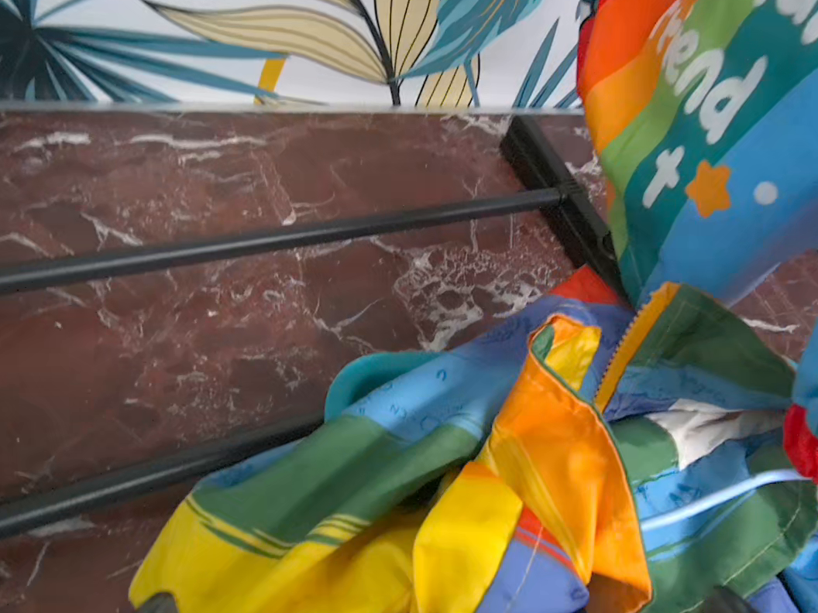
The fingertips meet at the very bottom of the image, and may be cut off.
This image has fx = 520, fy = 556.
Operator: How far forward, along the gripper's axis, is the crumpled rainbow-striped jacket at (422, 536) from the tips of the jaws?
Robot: About 5.6 centimetres.
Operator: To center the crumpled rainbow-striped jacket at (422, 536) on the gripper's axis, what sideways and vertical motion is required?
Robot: Left by 0.5 centimetres, down by 4.6 centimetres.
